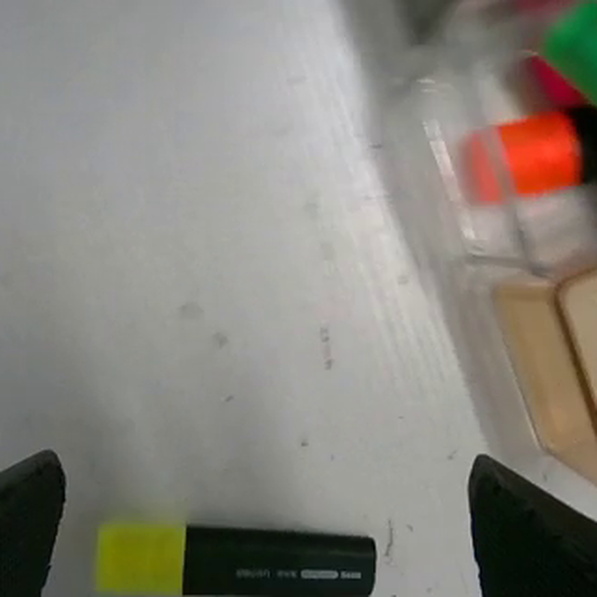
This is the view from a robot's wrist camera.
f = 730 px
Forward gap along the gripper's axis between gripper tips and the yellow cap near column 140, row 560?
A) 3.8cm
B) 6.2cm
A)
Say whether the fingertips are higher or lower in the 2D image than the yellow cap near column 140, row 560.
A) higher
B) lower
A)
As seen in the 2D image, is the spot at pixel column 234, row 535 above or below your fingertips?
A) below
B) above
A)
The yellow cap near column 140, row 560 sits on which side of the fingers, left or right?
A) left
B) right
A)
